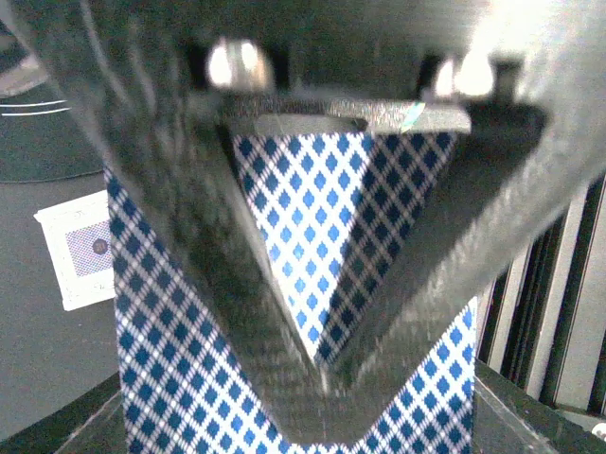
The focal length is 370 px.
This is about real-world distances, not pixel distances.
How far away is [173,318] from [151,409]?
0.056ft

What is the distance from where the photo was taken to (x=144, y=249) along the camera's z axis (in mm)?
60

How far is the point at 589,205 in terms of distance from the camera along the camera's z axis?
23.0 centimetres

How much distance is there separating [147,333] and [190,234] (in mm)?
26

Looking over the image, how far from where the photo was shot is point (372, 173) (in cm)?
6.4

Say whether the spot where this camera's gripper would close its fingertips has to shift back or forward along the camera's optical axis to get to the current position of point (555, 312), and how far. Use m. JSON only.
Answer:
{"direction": "forward", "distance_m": 0.136}

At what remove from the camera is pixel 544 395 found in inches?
9.18

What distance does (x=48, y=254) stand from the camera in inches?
9.68

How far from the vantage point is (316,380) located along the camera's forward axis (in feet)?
0.19

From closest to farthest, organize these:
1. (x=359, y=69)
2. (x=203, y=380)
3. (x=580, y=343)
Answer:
(x=359, y=69), (x=203, y=380), (x=580, y=343)

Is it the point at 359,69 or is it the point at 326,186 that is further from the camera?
the point at 326,186

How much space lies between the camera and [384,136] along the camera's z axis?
63 millimetres

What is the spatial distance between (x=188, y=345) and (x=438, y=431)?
49 mm

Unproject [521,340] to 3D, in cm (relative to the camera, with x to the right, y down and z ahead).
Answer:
(14.3, 7.3, 24.2)

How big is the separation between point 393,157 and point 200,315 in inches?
1.66

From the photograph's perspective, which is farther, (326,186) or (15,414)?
(15,414)

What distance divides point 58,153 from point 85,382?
0.504 ft

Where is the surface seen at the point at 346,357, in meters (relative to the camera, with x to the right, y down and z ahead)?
(0.007, 0.021, 0.061)

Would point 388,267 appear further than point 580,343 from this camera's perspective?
No

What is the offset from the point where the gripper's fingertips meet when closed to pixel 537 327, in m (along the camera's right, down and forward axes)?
(0.149, 0.029, 0.139)

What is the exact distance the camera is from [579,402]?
0.23 metres

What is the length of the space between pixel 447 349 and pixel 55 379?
274 mm

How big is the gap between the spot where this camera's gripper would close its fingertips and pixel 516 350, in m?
0.21

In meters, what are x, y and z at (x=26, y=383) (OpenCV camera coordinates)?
(-0.187, 0.103, 0.247)

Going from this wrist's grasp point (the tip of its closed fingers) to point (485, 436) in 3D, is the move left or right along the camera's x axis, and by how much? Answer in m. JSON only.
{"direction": "right", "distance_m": 0.030}

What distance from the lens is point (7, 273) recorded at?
0.810 feet

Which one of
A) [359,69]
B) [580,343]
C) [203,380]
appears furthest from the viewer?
[580,343]
